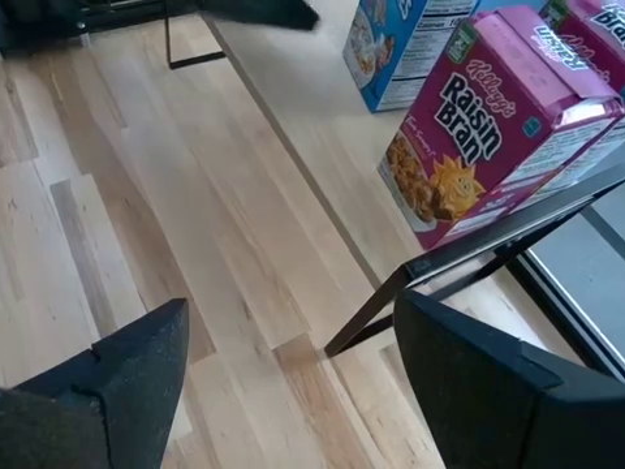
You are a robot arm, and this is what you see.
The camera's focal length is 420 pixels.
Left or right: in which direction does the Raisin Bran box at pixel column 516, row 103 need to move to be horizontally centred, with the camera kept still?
Left.
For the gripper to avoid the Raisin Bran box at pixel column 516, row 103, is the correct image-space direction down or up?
Down.
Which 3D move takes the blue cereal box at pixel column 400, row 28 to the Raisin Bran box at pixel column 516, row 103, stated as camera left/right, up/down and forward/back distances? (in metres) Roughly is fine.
Right: 0.02 metres, down: 0.08 metres, back: 0.09 metres.
